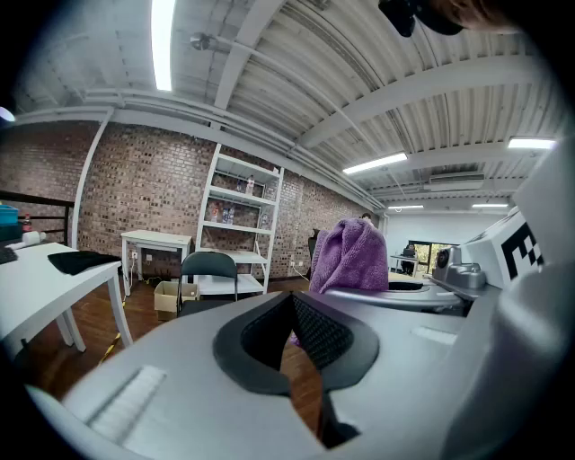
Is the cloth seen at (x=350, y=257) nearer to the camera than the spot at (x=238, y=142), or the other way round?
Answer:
The cloth seen at (x=350, y=257).
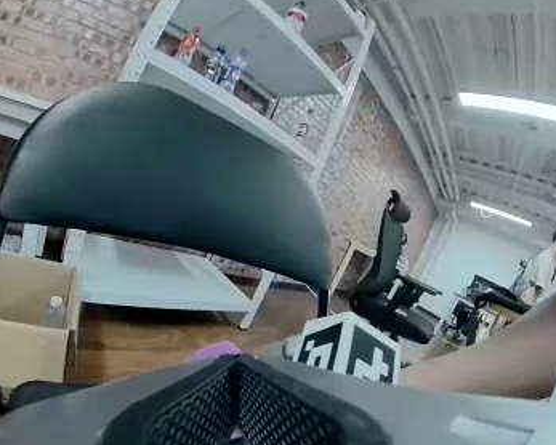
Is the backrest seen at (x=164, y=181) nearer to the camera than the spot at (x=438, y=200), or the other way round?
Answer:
The backrest seen at (x=164, y=181).
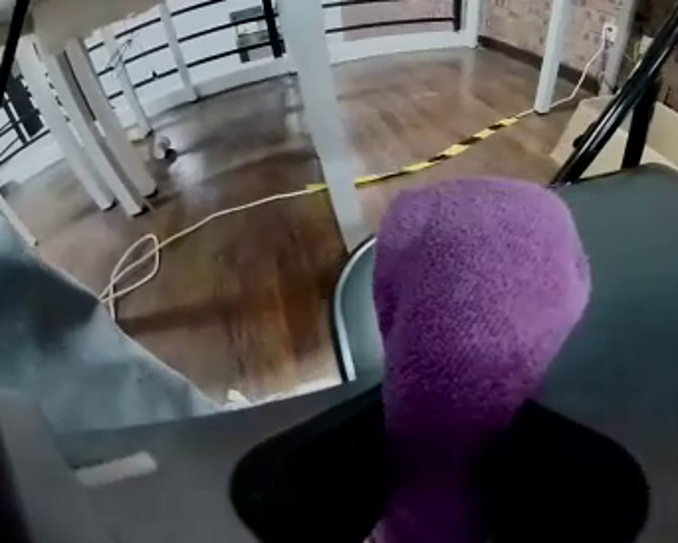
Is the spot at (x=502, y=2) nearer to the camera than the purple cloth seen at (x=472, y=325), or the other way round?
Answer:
The purple cloth seen at (x=472, y=325).
